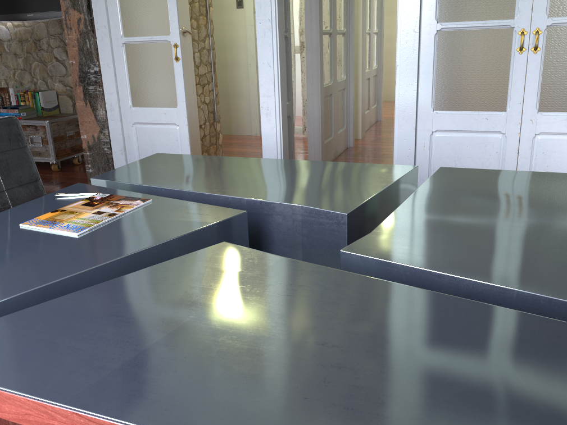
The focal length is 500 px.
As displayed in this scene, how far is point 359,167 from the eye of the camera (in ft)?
6.15

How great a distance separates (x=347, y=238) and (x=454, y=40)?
63.0 inches

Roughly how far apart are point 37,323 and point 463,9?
2.38m

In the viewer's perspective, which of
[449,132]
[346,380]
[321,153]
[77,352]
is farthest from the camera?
[321,153]

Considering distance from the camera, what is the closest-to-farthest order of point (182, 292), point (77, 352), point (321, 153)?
1. point (77, 352)
2. point (182, 292)
3. point (321, 153)

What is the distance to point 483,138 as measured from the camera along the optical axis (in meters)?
2.61

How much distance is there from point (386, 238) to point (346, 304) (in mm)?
333

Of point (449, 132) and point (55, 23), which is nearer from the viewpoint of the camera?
point (449, 132)

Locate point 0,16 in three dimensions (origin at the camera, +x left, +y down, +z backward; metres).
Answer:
(2.77, -1.92, -4.76)

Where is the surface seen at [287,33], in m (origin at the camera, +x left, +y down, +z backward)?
(-0.03, -1.18, -3.22)

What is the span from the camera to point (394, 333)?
84 cm

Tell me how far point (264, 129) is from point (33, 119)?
277cm

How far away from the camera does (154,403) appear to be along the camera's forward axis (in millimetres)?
700

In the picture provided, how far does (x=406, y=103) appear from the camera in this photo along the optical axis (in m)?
2.66

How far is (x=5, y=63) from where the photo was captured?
5.14m

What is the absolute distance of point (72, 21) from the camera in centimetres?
326

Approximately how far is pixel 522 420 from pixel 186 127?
284 cm

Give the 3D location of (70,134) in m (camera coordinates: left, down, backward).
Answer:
(2.05, -0.75, -4.75)

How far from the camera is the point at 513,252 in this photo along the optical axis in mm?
1114

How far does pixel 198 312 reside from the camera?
0.92 m

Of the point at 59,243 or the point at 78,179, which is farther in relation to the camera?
the point at 78,179

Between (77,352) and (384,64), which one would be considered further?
(384,64)

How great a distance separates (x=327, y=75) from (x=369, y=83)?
78 cm
